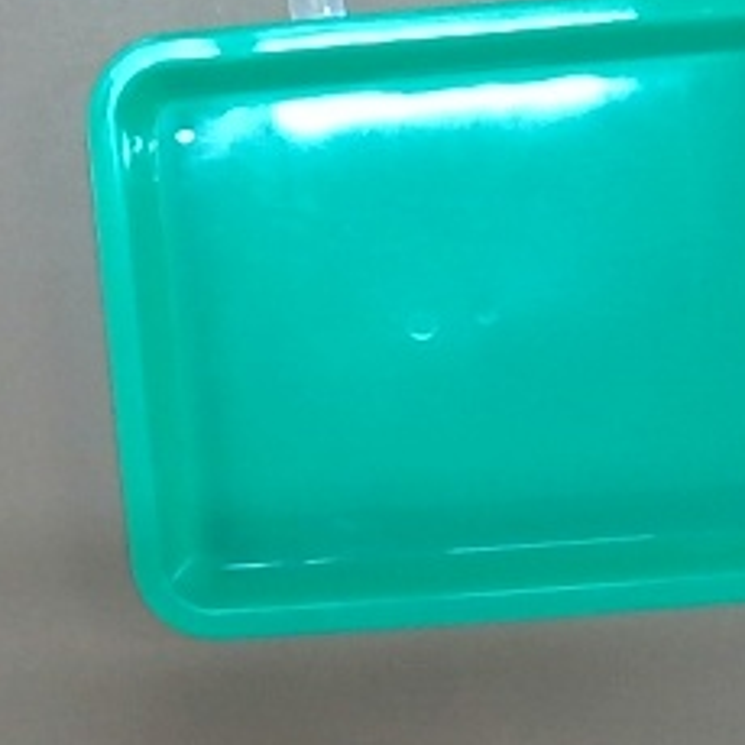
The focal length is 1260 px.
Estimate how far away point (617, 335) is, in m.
0.566
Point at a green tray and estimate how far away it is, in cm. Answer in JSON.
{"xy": [497, 322], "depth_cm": 56.7}
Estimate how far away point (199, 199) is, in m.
0.564
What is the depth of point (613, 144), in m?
0.555
